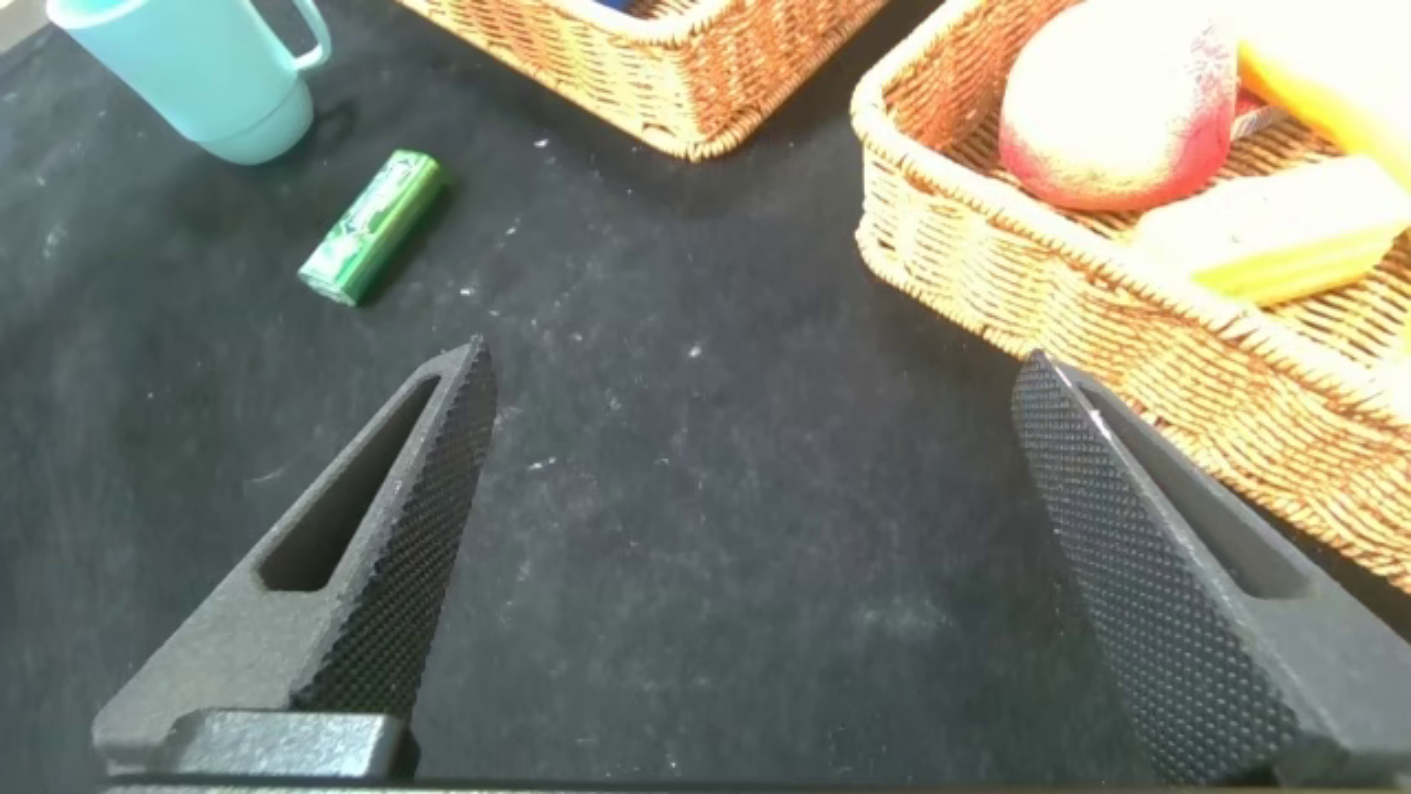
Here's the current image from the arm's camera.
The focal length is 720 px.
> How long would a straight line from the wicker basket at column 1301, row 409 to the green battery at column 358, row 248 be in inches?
It's about 13.9 in.
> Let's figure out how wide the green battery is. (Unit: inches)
The green battery: about 1.1 in.
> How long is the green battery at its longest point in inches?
It's about 3.3 in long.
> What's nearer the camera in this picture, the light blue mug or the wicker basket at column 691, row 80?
The wicker basket is closest.
